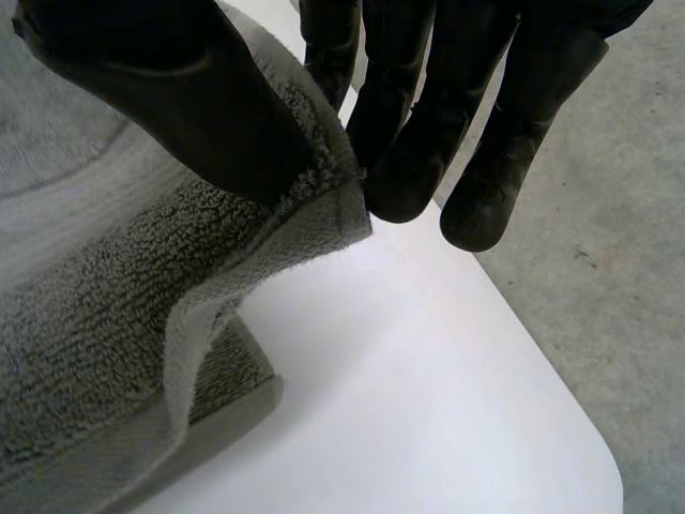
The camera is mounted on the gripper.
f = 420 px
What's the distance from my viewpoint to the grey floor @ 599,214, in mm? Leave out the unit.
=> 472
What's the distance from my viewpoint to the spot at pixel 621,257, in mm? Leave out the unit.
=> 468
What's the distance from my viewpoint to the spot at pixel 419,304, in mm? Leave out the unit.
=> 424
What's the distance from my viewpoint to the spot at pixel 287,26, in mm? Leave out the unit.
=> 585
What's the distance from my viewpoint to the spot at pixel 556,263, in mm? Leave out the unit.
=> 508
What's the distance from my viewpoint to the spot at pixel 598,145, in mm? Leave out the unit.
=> 459
